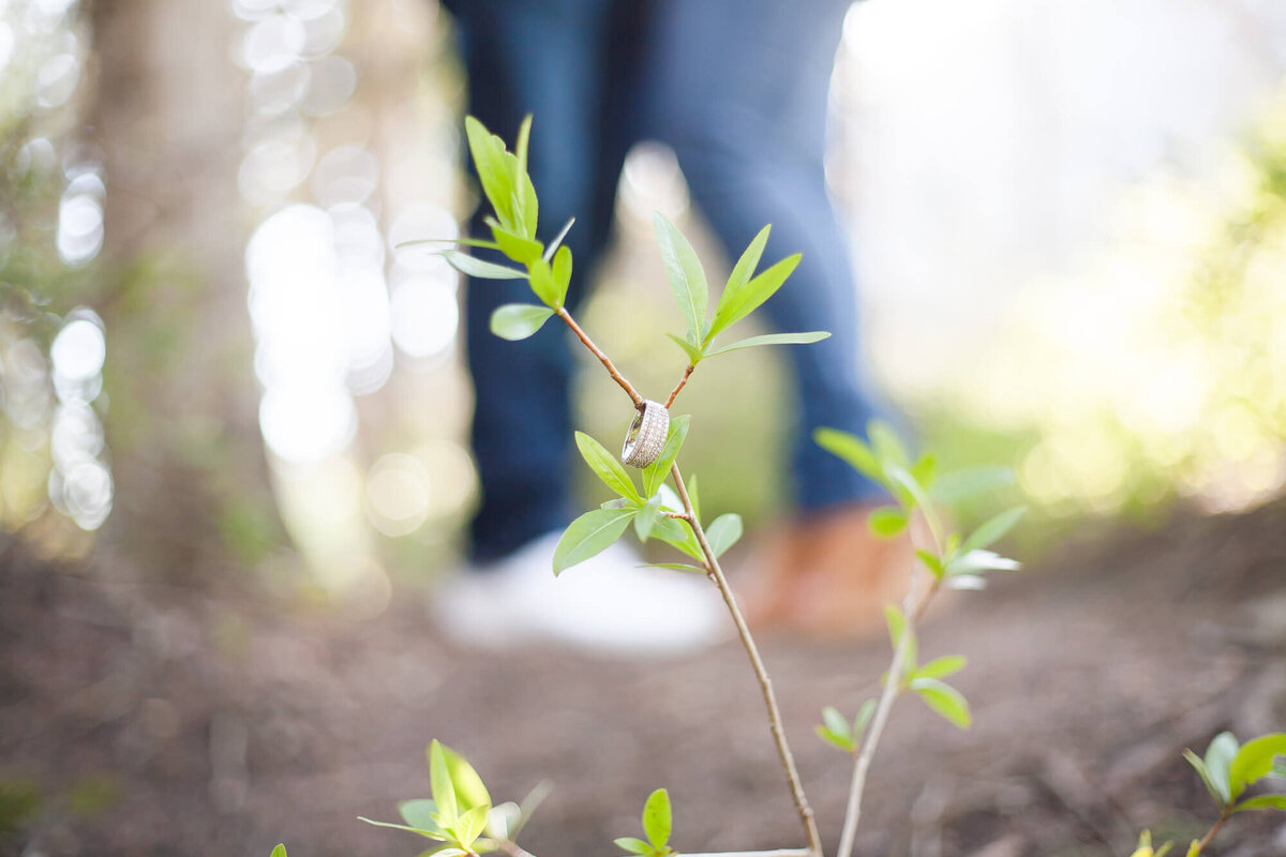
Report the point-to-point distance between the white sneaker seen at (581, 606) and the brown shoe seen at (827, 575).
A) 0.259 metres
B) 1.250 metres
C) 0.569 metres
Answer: A
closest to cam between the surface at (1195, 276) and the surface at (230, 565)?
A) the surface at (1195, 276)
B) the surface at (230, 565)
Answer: A
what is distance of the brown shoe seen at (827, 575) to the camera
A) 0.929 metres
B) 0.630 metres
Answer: A
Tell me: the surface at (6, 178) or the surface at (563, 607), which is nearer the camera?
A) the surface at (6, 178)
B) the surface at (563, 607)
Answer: A
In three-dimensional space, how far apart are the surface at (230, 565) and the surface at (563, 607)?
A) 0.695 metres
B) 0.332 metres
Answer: B
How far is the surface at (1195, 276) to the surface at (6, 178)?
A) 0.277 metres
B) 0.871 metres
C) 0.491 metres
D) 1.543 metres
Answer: B
